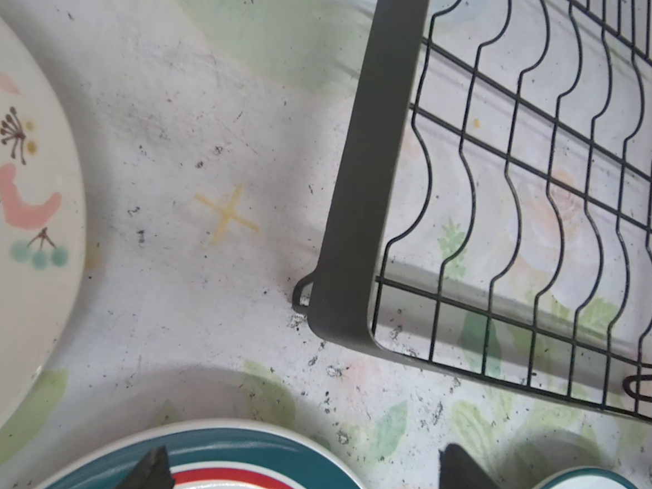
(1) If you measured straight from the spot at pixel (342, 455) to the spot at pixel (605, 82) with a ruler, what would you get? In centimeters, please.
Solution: 33.0 cm
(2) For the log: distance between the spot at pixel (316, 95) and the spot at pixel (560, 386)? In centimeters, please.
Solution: 24.1 cm
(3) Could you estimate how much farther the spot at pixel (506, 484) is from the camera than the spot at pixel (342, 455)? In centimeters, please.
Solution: 4.3 cm
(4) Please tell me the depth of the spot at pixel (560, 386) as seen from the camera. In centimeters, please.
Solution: 26.3 cm
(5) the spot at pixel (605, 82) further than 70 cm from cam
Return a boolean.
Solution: False
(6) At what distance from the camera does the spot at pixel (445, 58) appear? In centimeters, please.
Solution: 24.4 cm
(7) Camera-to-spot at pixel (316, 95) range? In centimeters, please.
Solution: 20.8 cm
